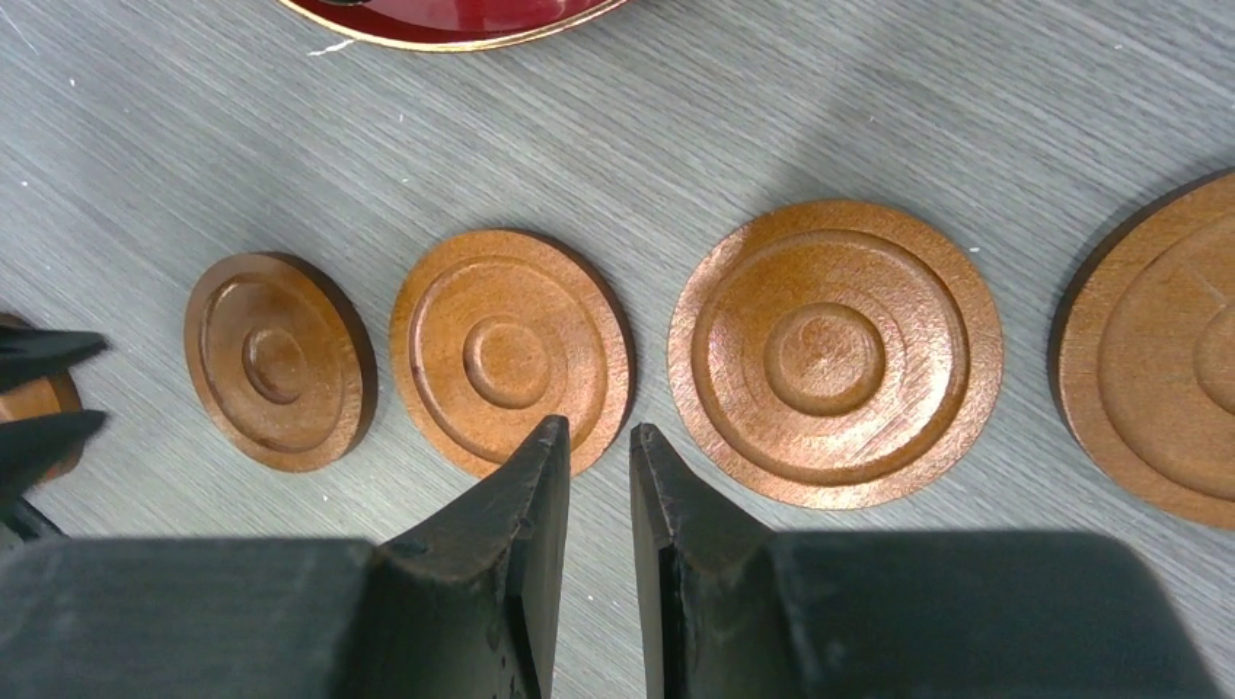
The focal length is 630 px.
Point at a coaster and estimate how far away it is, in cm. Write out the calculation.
Location: (838, 341)
Endpoints: (670, 354), (1001, 354)
Size in the image = 1001 - 670 = 331 px
Actual size: about 10.7 cm
Distance from the camera = focal length * actual size / size in the image = 630 * 10.7 / 331 = 20.4 cm
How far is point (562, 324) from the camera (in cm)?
24.8
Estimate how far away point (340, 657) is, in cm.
3.2
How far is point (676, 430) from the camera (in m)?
0.252
